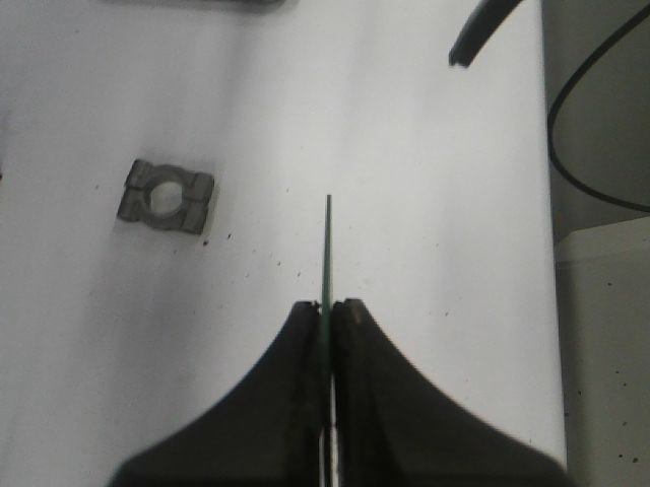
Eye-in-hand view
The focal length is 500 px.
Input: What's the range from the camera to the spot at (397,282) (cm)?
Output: 30.1 cm.
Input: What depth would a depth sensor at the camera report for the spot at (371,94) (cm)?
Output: 34.3 cm.
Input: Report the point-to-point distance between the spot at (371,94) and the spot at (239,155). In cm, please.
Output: 10.0 cm.
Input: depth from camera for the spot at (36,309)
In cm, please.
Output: 30.1 cm.
